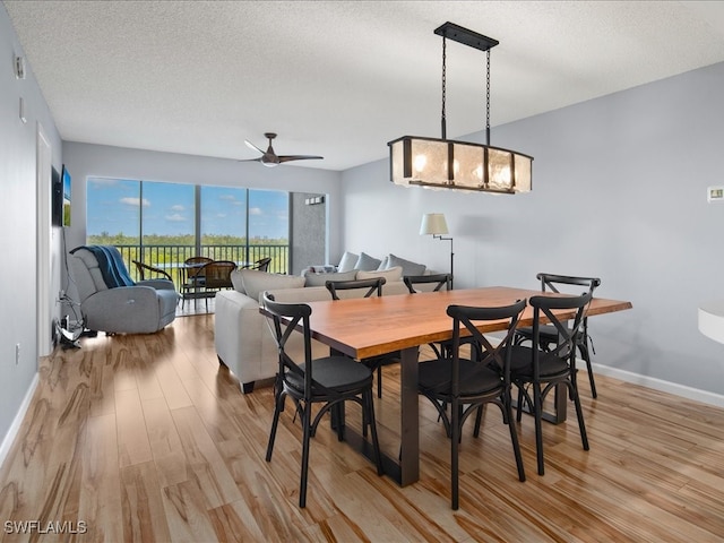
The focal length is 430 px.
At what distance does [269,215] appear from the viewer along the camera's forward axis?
9391mm

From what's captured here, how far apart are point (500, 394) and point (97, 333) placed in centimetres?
481

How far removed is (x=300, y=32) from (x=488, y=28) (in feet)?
3.62

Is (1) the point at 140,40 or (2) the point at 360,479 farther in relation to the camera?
(1) the point at 140,40

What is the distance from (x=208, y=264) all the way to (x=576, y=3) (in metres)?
5.56

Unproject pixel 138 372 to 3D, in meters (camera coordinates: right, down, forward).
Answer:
(-1.86, 0.84, 3.56)

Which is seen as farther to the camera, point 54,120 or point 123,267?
point 123,267

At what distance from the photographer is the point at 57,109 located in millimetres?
4156

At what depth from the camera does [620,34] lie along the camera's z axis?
100 inches

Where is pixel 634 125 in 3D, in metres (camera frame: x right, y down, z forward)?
(2.18, -1.18, 3.43)

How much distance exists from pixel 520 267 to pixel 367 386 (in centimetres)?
293

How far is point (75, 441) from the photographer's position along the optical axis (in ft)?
7.66

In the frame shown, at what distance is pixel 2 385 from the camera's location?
2203 mm

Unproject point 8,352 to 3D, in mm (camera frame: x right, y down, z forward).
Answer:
(-1936, 443, 2340)

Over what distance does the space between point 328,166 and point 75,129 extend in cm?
359

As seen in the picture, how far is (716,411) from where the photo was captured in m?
2.88

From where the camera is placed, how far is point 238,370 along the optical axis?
313cm

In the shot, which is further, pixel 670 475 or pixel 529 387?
pixel 529 387

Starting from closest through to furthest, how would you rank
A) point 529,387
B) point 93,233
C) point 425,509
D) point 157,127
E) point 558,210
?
point 425,509, point 529,387, point 558,210, point 157,127, point 93,233

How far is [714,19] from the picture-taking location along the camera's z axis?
1.98 m

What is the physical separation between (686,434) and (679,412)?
16.1 inches

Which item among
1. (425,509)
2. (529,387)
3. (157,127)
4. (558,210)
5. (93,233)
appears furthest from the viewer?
(93,233)

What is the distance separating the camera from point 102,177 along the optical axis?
19.0ft
